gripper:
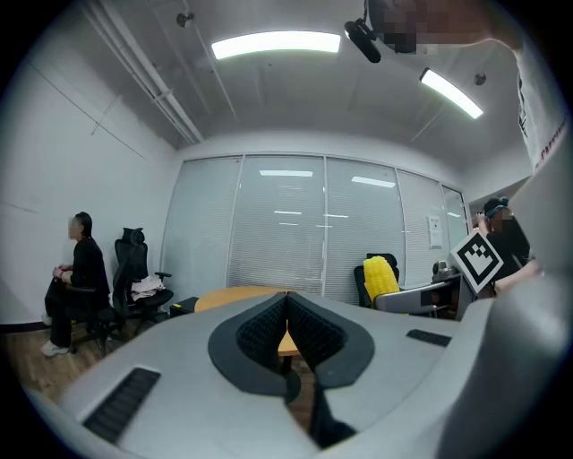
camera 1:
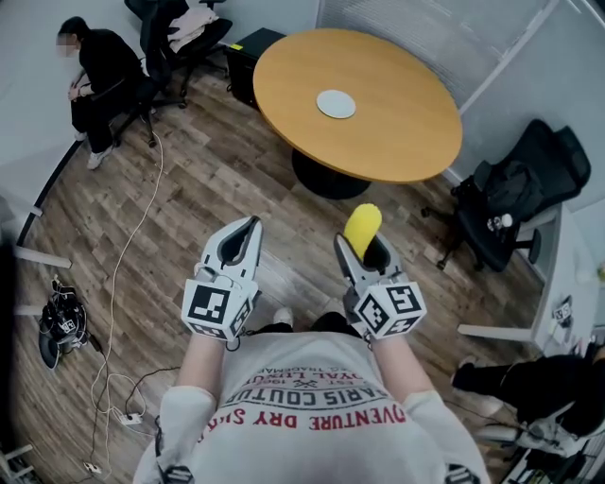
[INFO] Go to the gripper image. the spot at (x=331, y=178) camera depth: 5.1 feet
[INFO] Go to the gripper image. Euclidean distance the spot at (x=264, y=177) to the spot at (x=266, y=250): 2.9 feet
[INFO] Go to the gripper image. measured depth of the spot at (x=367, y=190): 5.0 feet
